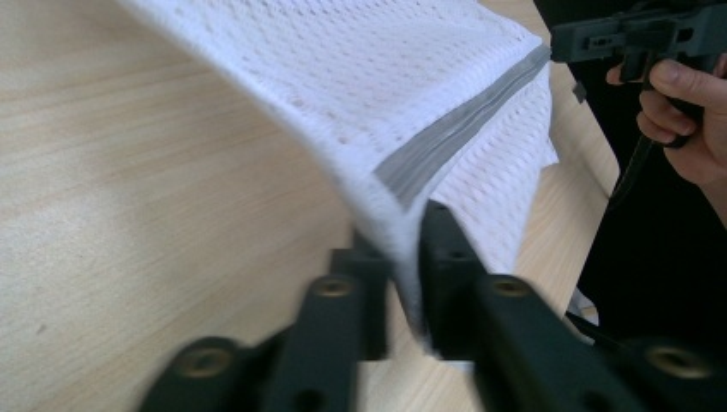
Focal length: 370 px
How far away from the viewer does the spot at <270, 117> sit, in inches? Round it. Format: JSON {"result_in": 6}
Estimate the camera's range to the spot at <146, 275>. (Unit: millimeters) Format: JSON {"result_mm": 108}
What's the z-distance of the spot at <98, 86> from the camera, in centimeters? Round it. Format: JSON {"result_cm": 12}
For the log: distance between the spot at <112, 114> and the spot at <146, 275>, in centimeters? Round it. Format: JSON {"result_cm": 5}
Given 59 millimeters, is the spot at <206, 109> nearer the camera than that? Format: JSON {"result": false}
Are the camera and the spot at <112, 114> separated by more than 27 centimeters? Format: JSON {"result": false}
